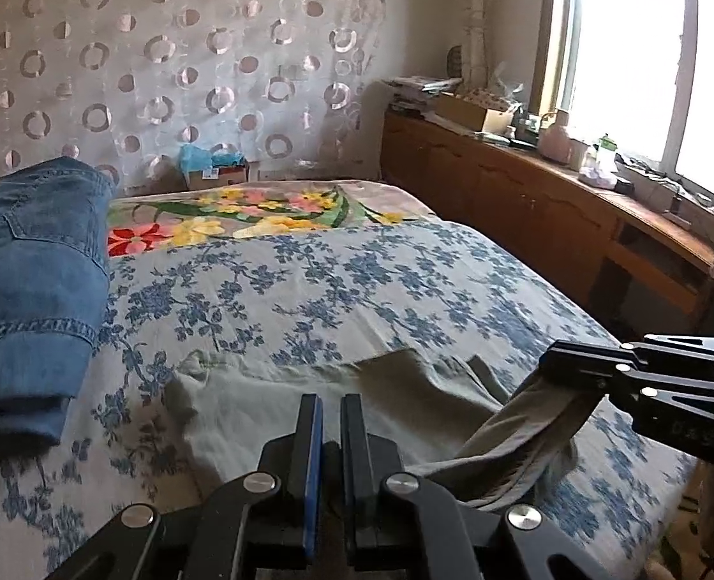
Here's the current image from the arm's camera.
Give the depth of the point at (22, 295) relative to the camera. (Unit: meters) No need to be exact.
0.2 m.

hey which is further back, the point at (145, 140) or the point at (641, 303)
The point at (145, 140).

Distance of the point at (145, 140) relative to the point at (275, 376) in meters? No need to be exact.
1.8 m.

